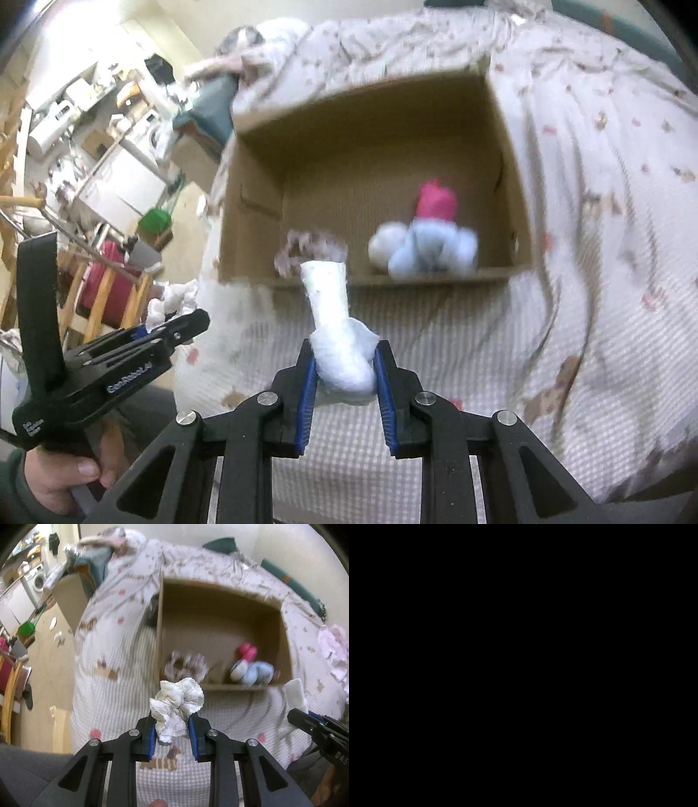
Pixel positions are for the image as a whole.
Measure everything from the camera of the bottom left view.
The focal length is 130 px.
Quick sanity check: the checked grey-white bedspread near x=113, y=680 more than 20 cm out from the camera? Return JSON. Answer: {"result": true}
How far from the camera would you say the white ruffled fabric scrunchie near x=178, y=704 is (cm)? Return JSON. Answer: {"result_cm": 10.2}
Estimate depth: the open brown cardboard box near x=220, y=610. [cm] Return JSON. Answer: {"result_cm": 28.0}
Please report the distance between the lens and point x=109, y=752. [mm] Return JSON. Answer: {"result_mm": 64}
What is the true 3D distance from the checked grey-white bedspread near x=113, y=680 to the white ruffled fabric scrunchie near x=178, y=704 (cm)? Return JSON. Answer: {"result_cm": 19.8}
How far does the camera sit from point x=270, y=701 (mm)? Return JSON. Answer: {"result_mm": 252}
